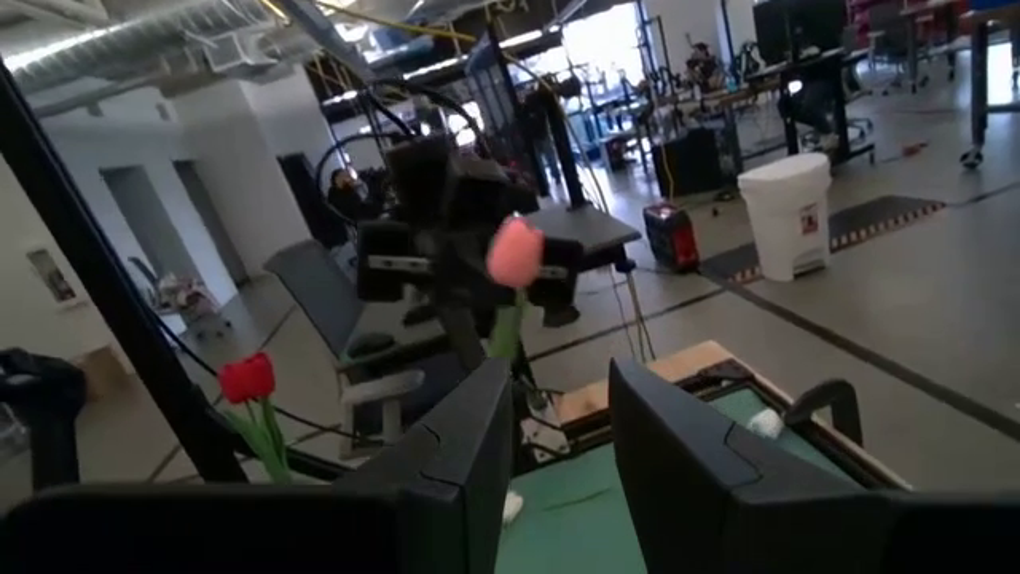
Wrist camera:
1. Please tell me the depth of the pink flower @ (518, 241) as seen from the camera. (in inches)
13.1in.
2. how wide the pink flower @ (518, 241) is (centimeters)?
I'd estimate 3.6cm.
